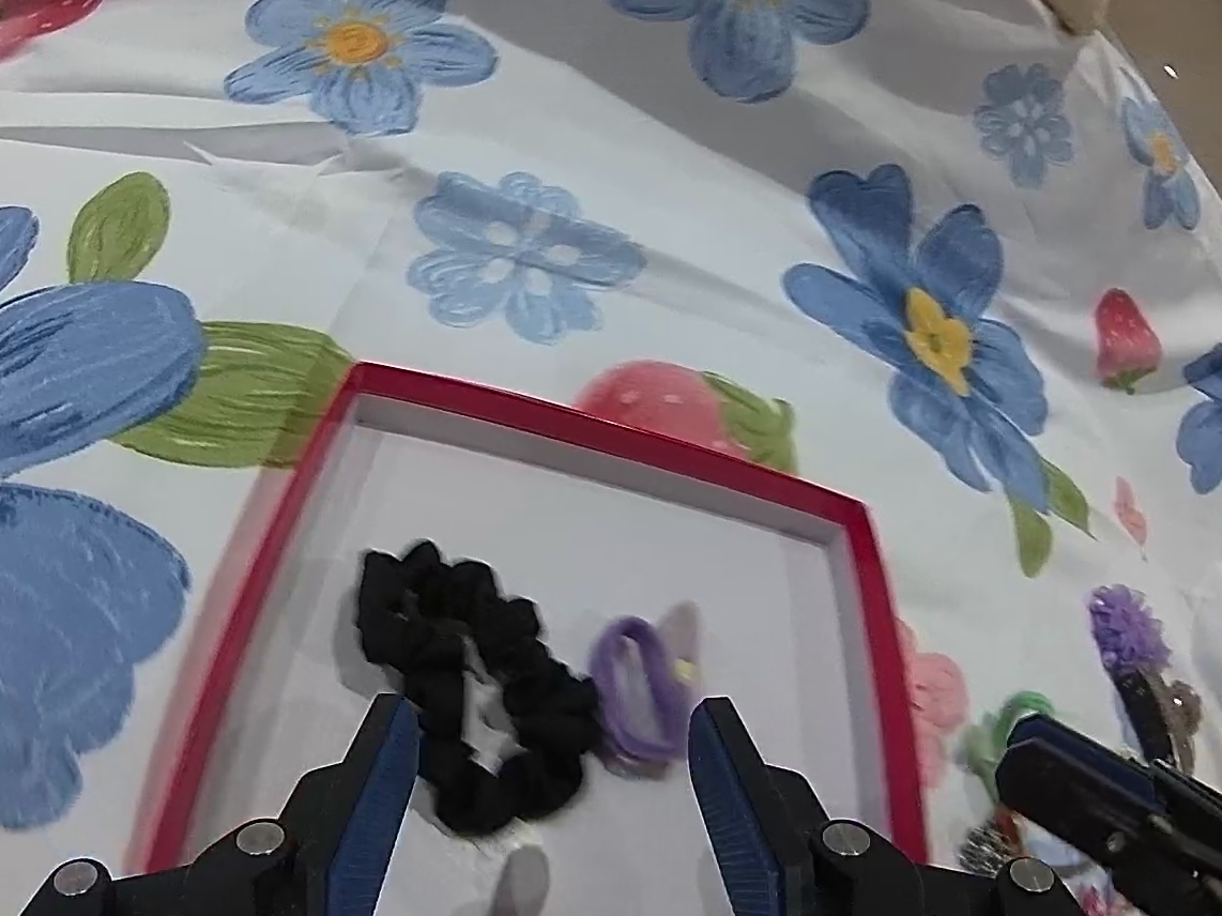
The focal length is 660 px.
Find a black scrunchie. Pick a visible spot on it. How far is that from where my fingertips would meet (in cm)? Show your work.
Where the fingertips would meet: at (550, 716), depth ≈ 13.1 cm
Black scrunchie: at (419, 606), depth ≈ 18.3 cm
Forward = object depth - fingertip depth = 18.3 - 13.1 = 5.2 cm
Right of the fingertips ≈ -3.7 cm
Down from the fingertips ≈ -1.7 cm
Straight-line distance = √(forward² + right² + down²) = √(5.2² + (-3.7)² + (-1.7)²) = 6.6 cm
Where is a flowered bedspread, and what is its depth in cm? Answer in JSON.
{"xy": [711, 142], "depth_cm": 34.5}
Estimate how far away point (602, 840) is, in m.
0.175
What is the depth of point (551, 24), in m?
0.289
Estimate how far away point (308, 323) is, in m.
0.238
